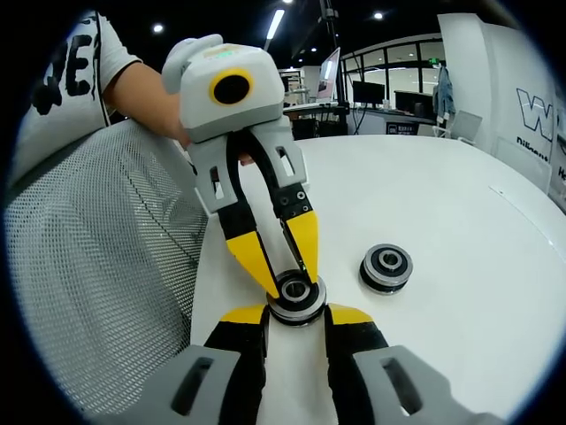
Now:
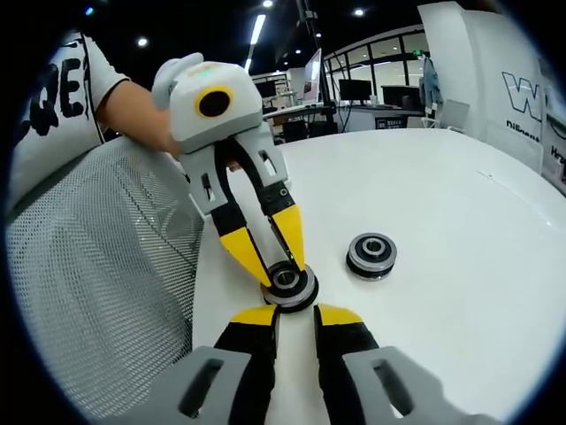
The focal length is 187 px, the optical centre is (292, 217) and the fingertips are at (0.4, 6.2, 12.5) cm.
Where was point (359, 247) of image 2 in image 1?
[375, 258]
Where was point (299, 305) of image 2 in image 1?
[309, 319]
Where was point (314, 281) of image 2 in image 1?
[325, 293]
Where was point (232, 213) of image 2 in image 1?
[242, 216]
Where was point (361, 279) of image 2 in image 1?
[374, 292]
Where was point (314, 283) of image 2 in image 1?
[325, 296]
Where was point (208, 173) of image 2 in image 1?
[217, 167]
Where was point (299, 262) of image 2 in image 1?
[311, 274]
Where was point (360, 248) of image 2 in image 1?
[376, 260]
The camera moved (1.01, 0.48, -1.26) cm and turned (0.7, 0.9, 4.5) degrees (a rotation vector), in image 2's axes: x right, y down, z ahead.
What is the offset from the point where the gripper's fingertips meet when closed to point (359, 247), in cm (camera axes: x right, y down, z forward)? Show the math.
Match in image 1: (375, 258)
Lens distortion: too large to triangulate
Depth by eye ≈ 15.0 cm
Right of the camera ≈ 5.7 cm
Down from the camera ≈ 2.5 cm
From the fingertips = (right, down, depth) - fingertips = (5.7, 2.5, 15.0) - (0.4, 6.2, 12.5) = (5.3, -3.7, 2.5) cm
If I closed now, would that point be between the fingertips? no
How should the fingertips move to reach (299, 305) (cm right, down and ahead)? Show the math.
Match in image 1: (309, 319)
Lens distortion: too large to triangulate
Depth by eye ≈ 12.3 cm
Right of the camera ≈ 0.5 cm
Down from the camera ≈ 6.3 cm
From the fingertips = (right, down, depth) - fingertips = (0.5, 6.3, 12.3) - (0.4, 6.2, 12.5) = (0.1, 0.1, -0.2) cm
If I closed now, would that point be between the fingertips? yes
